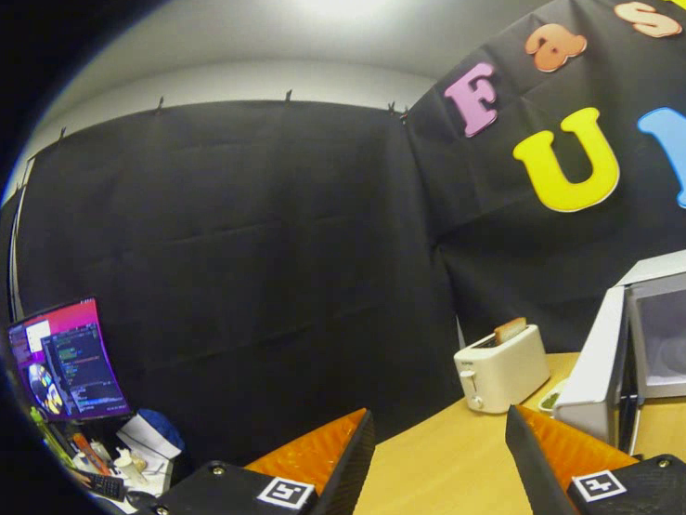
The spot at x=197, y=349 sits 0.765m from the camera.
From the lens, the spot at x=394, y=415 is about 0.822m away.
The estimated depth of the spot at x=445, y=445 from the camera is 0.426m.
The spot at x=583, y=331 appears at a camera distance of 0.595m.
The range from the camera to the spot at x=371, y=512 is 0.293m.
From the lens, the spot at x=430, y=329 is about 0.938m away.
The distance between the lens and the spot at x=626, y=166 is 0.456m.
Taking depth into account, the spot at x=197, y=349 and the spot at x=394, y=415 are 0.638m apart.
